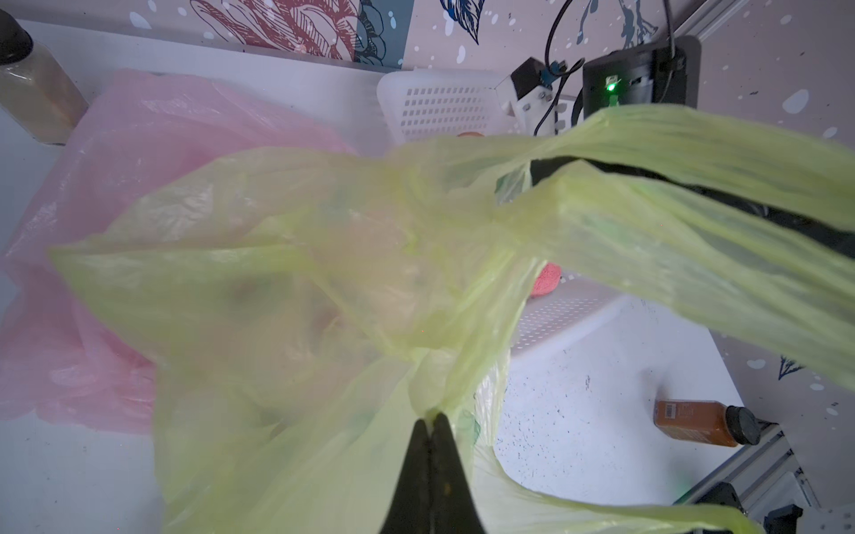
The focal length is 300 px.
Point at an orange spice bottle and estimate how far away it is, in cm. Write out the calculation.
Location: (705, 421)
Edge pixels: (704, 442), (710, 401)
Size in pixels = sqrt((710 - 704)^2 + (442 - 401)^2) = 41 px
Real size ≈ 5.4 cm
Depth = focal length * real size / size in pixels = 300 * 5.4 / 41 = 39.5 cm
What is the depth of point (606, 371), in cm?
46.5
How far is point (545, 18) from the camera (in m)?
0.56
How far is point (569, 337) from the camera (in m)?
0.32
